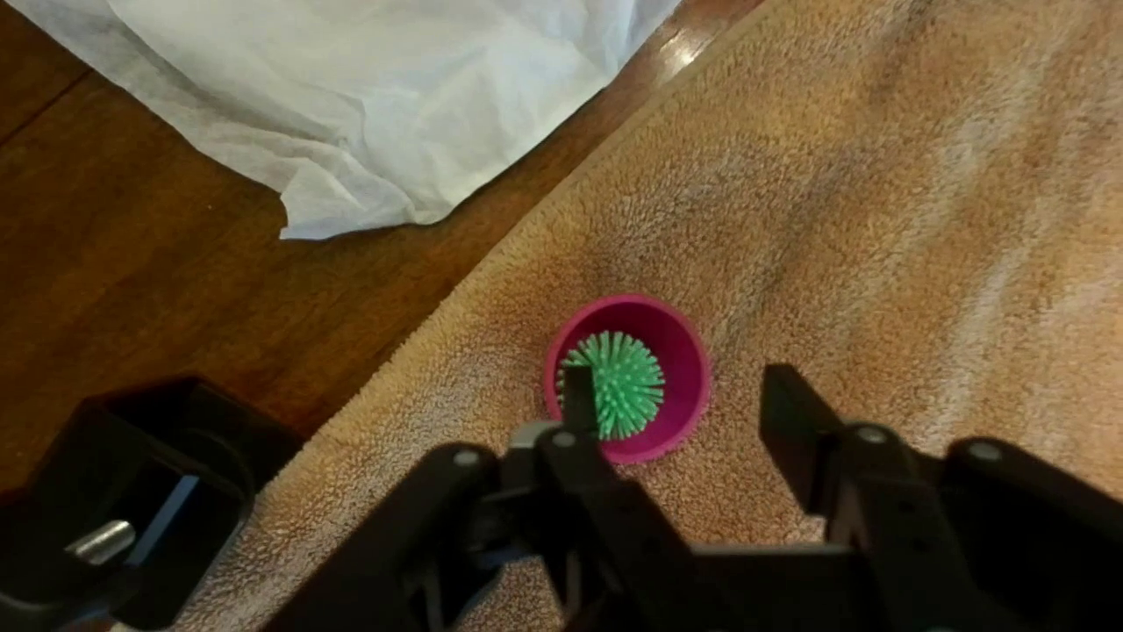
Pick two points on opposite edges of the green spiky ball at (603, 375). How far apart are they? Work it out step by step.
Actual size ≈ 3.9 cm
Opposite edges: (573, 349), (653, 418)
Size in pixels = √((653 − 573)² + (418 − 349)²) = 106 px
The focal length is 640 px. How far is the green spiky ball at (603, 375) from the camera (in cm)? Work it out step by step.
Depth = focal length × actual size ÷ size in pixels = 640 × 3.9 ÷ 106 = 23.5 cm
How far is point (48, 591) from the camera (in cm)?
15.4
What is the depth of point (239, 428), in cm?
23.4
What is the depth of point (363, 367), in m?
0.25
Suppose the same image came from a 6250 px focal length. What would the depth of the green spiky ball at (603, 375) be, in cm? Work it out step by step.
Depth = focal length × actual size ÷ size in pixels = 6250 × 3.9 ÷ 106 = 230.0 cm
